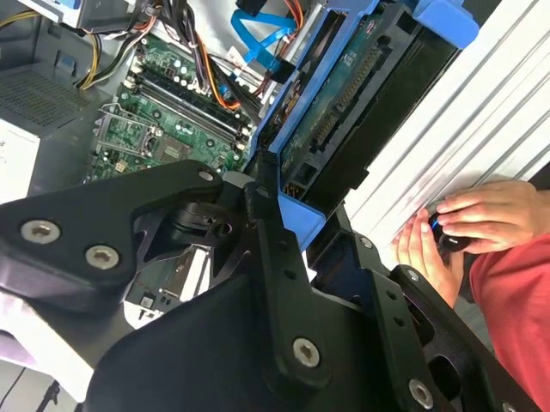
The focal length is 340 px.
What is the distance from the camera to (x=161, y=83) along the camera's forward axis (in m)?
0.400

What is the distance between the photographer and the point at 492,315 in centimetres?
69.9

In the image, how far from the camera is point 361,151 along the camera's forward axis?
0.387 ft

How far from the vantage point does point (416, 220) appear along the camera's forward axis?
1.646ft

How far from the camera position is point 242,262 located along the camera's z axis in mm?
94

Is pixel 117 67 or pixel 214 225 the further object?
pixel 117 67

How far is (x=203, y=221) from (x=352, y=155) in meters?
0.056

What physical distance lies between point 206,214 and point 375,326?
0.059 metres

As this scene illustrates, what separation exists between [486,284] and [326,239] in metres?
0.762

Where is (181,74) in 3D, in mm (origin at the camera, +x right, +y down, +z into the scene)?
(-109, -155, 403)

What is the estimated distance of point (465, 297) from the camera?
874 millimetres

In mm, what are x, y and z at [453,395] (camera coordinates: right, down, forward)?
(47, 50, 89)

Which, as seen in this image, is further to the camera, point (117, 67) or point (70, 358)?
point (117, 67)

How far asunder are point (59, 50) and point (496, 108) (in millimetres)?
546

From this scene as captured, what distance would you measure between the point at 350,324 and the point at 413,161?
0.436m

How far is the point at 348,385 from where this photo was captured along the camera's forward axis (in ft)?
0.222

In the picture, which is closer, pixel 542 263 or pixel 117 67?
pixel 117 67

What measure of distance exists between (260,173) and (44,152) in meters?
0.293

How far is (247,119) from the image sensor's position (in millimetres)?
431

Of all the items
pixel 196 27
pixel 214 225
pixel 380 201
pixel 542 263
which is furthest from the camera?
pixel 542 263

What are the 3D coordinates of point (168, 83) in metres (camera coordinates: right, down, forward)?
(-0.125, -0.143, 0.403)

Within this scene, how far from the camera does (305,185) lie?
5.01 inches

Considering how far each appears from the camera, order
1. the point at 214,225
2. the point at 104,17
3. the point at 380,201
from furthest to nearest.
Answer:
the point at 380,201
the point at 104,17
the point at 214,225
